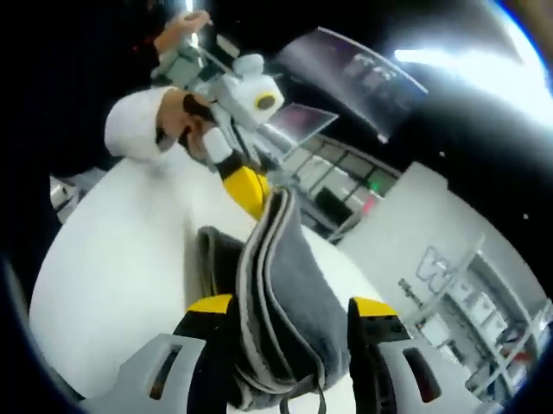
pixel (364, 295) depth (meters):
0.58
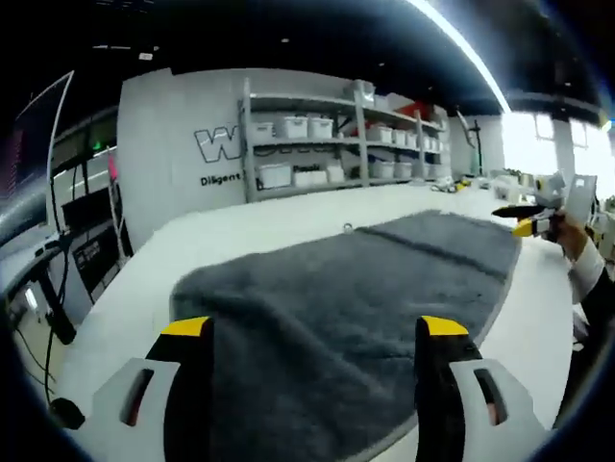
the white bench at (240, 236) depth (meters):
0.47
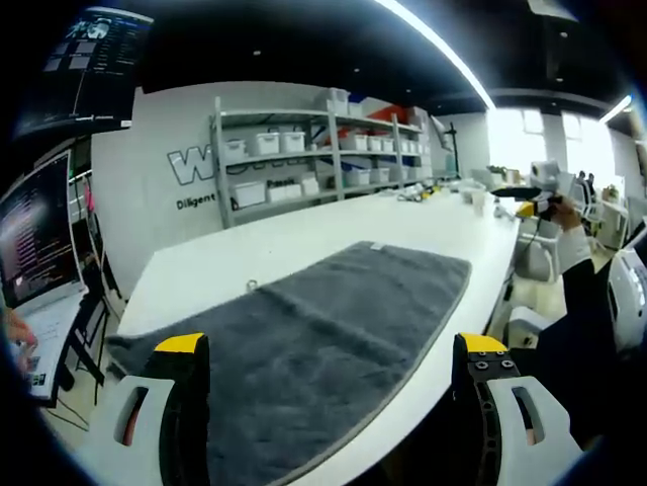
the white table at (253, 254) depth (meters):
0.64
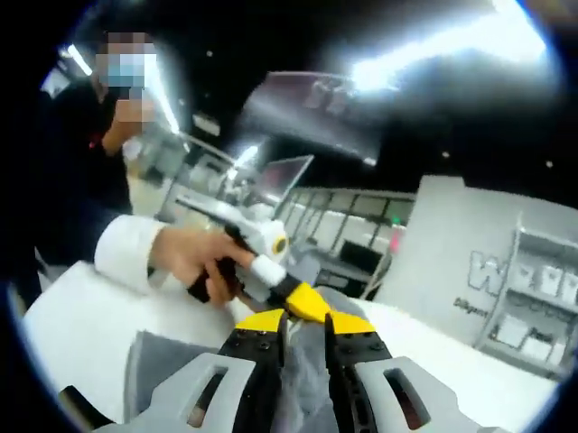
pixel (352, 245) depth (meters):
3.57
